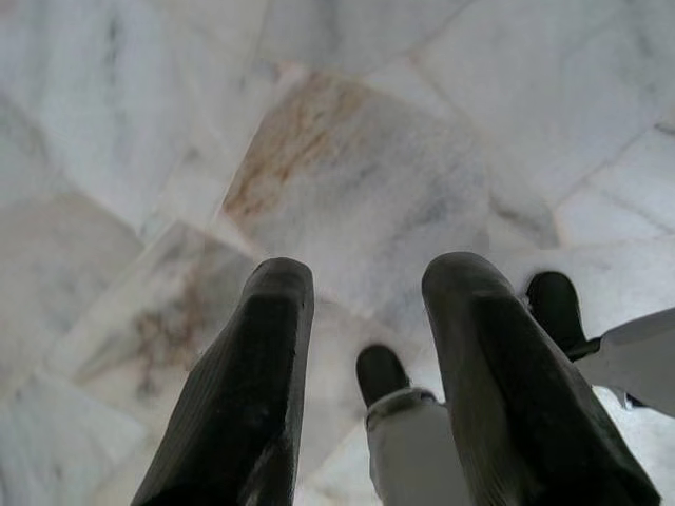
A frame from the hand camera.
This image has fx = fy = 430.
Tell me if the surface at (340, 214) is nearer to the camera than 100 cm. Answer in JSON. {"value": true}
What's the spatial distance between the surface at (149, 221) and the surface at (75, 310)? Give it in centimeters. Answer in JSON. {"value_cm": 18.6}
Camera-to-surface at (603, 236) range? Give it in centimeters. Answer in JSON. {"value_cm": 61.5}
